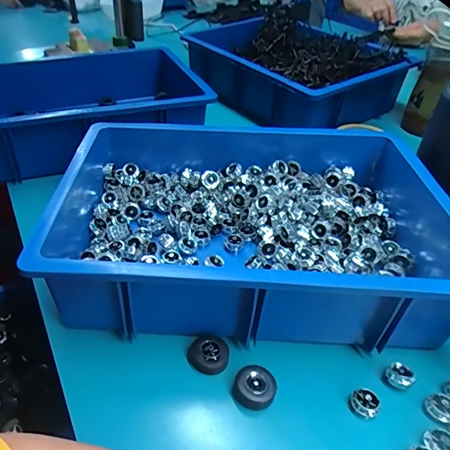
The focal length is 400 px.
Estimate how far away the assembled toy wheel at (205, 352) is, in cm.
39.8
